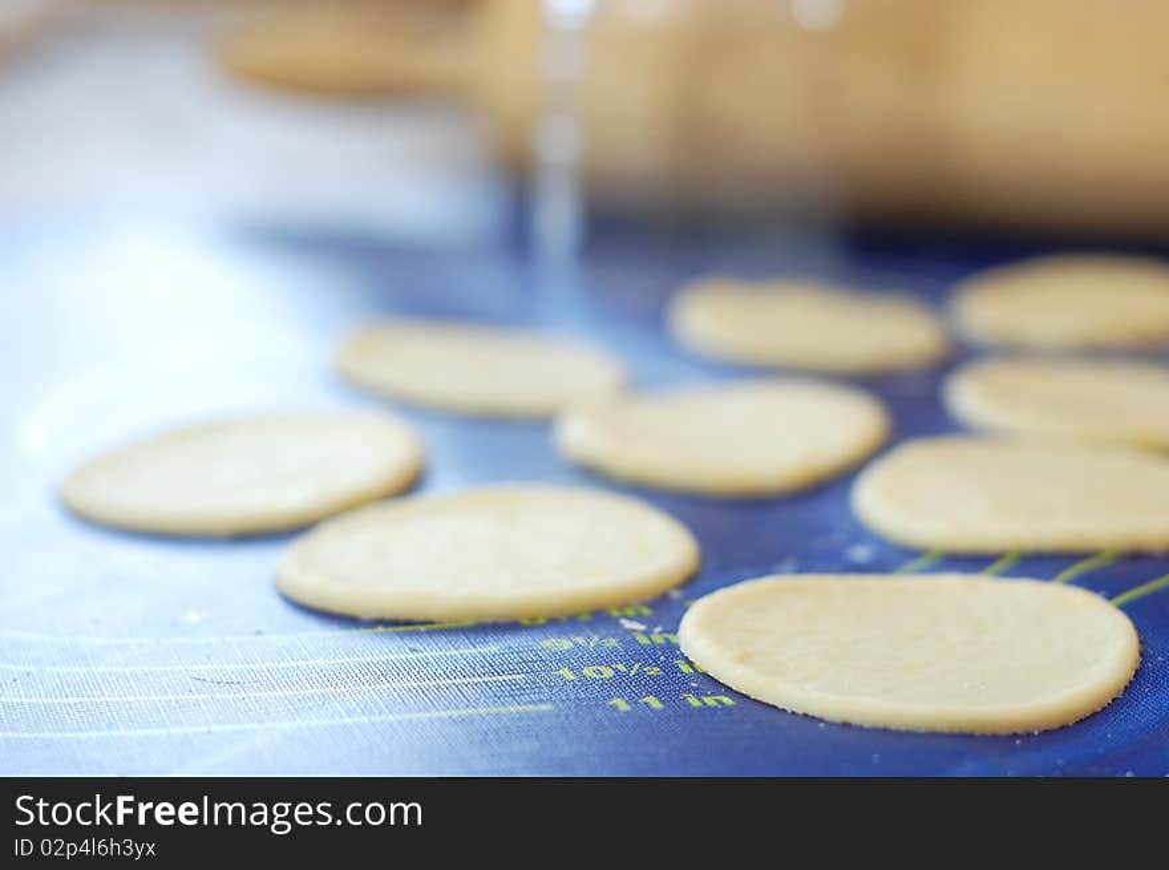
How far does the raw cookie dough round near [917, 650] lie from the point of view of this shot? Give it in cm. 33.5
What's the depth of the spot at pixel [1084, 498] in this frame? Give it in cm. 39.0
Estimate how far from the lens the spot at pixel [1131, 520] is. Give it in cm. 38.1
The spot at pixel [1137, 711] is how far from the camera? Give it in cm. 32.5
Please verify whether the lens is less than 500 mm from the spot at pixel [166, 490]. yes
